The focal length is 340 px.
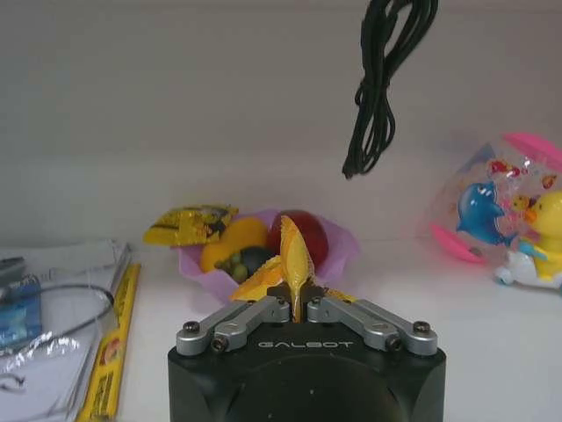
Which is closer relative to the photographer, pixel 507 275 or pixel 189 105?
pixel 507 275

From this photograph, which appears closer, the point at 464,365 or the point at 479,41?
the point at 464,365

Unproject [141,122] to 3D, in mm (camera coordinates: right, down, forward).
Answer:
(-180, -122, 458)

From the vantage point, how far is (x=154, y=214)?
0.499 m

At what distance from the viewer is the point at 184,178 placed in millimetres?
487

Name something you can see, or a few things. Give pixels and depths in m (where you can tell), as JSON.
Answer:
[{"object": "yellow wrapper", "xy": [295, 260]}, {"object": "purple bowl", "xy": [339, 246], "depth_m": 0.412}]

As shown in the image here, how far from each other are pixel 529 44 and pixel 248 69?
394 mm

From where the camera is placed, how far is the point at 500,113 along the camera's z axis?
19.68 inches

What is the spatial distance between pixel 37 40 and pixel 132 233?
26.8 cm

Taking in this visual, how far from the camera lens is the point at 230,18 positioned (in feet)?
1.404

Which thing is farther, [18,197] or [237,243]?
[18,197]

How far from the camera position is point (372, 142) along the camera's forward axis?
0.263 metres

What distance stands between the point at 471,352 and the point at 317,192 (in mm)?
283

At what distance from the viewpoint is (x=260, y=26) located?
43.4cm

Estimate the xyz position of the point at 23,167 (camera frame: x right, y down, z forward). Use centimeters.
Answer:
(-34.3, -6.3, 46.2)

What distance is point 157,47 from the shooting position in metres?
0.431

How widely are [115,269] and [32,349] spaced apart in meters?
0.139

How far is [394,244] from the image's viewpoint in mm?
526
